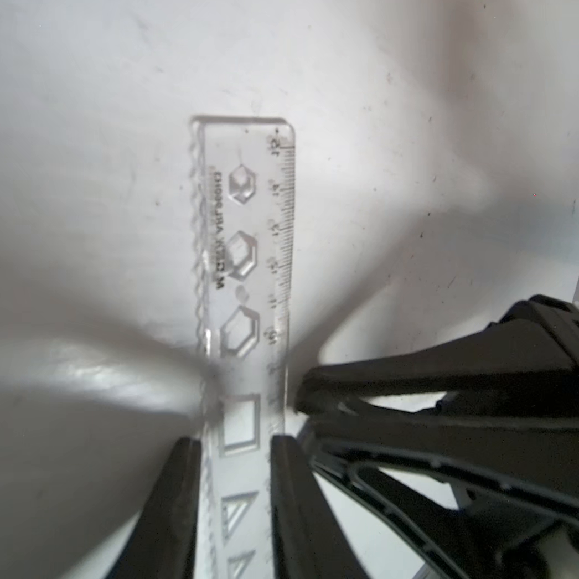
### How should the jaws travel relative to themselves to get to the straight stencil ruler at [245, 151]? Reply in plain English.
2 millimeters right, 66 millimeters up and 23 millimeters forward to reach the straight stencil ruler.

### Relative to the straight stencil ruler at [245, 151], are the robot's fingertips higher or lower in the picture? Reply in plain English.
In the picture, the robot's fingertips appear lower than the straight stencil ruler at [245, 151].

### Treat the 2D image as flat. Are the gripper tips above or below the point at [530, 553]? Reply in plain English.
The gripper tips appear above the point at [530, 553] in the 2D image.

